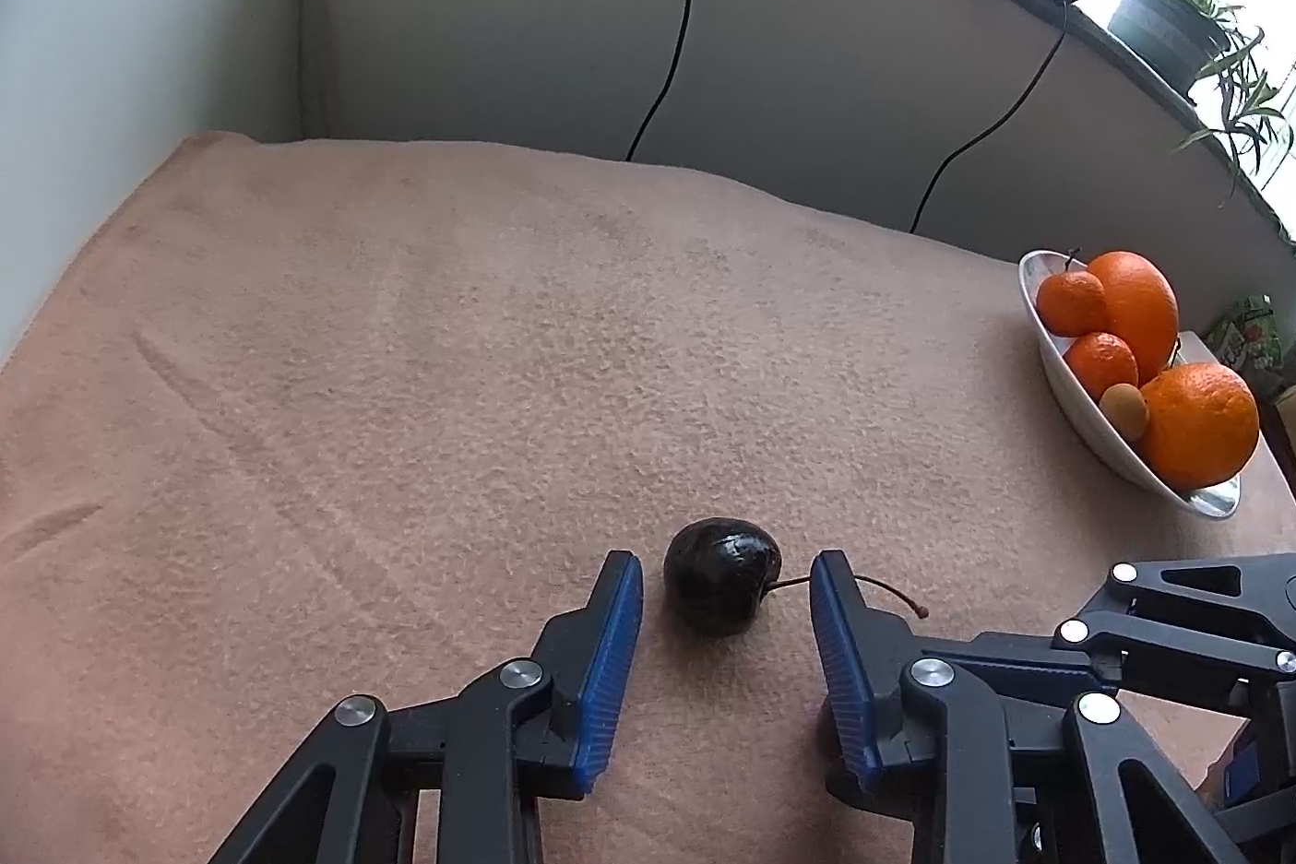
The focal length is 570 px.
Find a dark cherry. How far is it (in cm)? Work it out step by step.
Pixel: (722, 574)
Endpoints: (682, 620), (754, 524)
Size in the image = sqrt((754 - 682)**2 + (620 - 524)**2) = 120 px
Real size ~ 2.8 cm
Depth = focal length * real size / size in the image = 570 * 2.8 / 120 = 13.3 cm
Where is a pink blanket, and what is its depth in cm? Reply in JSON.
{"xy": [444, 362], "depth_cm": 14.9}
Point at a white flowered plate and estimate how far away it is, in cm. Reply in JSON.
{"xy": [1089, 418], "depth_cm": 20.3}
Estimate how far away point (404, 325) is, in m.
0.152
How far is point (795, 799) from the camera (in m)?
0.107
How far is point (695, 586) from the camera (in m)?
0.121
